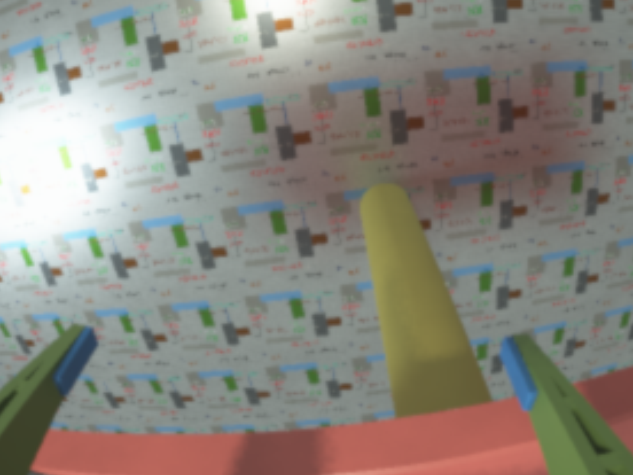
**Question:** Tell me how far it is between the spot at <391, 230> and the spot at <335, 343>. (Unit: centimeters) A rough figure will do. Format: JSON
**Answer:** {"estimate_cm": 40}

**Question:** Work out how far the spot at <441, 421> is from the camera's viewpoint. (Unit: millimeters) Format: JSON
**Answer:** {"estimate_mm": 173}

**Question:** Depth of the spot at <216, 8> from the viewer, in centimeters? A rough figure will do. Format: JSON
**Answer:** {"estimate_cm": 66}

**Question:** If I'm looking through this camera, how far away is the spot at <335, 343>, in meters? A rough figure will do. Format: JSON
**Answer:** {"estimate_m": 0.95}

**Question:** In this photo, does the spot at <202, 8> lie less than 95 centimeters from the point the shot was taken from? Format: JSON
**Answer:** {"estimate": true}

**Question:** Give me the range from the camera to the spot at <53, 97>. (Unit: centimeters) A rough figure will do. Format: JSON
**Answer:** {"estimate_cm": 72}

